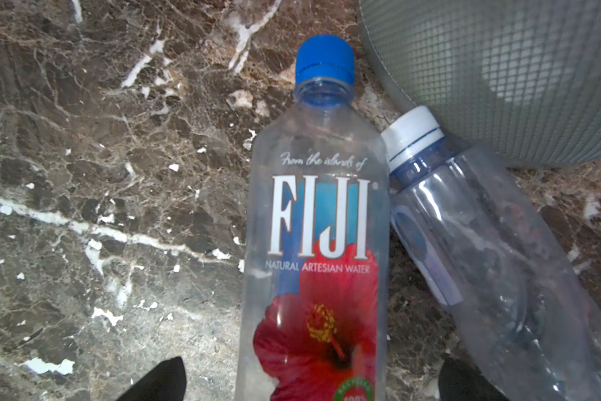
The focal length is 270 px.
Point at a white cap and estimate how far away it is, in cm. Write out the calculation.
Location: (413, 132)
Edges: (396, 120), (418, 152)
Span in pixels = √((418 - 396)² + (152 - 120)²) = 39 px
Actual span ≈ 1.8 cm
Distance from the camera = focal length · actual span / span in pixels = 270 · 1.8 / 39 = 12.5 cm
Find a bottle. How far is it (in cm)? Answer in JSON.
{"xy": [311, 350], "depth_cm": 9.6}
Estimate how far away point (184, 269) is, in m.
0.17
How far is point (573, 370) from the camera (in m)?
0.11
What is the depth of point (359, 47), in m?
0.18
